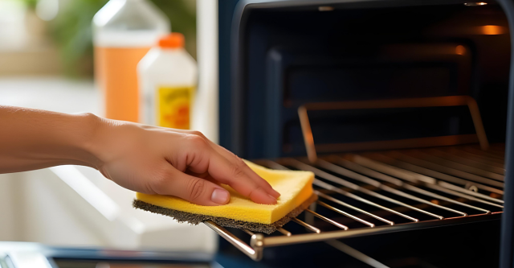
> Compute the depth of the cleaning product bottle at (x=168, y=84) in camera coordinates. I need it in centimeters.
101.0
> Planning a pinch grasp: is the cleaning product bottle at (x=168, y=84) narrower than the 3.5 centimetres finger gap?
No.
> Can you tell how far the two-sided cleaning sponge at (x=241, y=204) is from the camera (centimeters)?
62.1
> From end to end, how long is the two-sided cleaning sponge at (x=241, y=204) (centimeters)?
15.2
